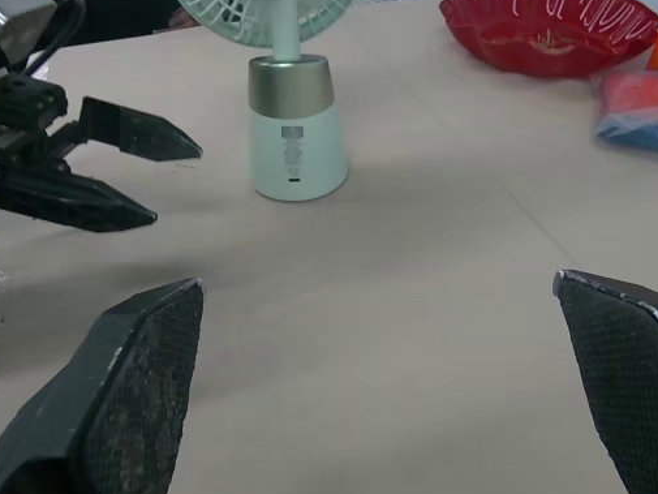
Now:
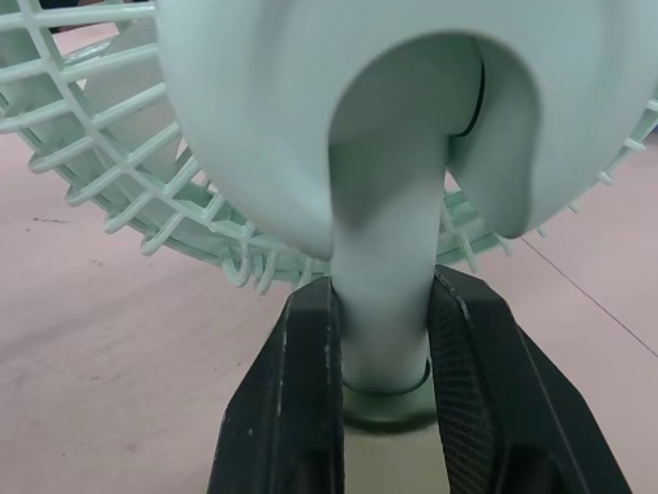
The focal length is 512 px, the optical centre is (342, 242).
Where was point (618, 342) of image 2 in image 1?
hidden
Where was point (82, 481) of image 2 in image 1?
[221, 318]
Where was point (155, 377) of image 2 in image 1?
[267, 268]
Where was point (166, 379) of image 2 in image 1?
[274, 270]
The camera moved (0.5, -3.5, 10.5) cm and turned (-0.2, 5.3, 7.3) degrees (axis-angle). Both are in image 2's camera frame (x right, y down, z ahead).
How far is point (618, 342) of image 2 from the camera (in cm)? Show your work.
Same point in image 1: hidden, so can't triangulate
Depth by eye ~ 22.2 cm
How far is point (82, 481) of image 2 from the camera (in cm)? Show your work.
Same point in image 1: (221, 318)
Lens distortion: small
With the camera's turn undone = (221, 318) rotated by (0.2, -5.3, -7.3) degrees = (181, 336)
Shift in y = 336 - 481 = -145 px
Pixels from centre = 336 - 242 = 94 px
Depth = (focal length * move down - pixels from centre * move ahead) / shift = (512 * (-3.5) - 94 * 10.5) / (-145) = (-1792 - 987) / (-145) = -2779 / (-145) = 19.2 cm
